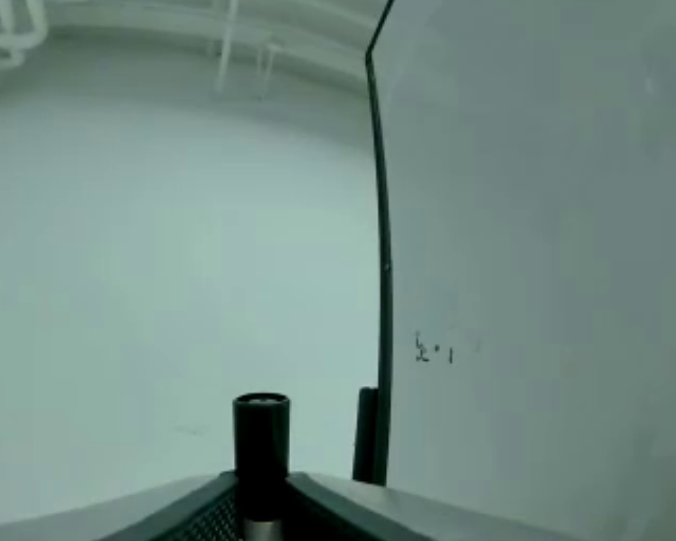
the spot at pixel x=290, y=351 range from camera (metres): 1.44
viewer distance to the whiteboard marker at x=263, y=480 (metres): 0.09
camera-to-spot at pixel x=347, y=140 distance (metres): 2.30
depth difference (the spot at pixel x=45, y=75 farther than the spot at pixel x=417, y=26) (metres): 1.12
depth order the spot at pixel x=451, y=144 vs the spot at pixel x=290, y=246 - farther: spot at pixel x=290, y=246
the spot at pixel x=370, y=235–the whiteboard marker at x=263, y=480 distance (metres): 1.92
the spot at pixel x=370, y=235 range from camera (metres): 1.97
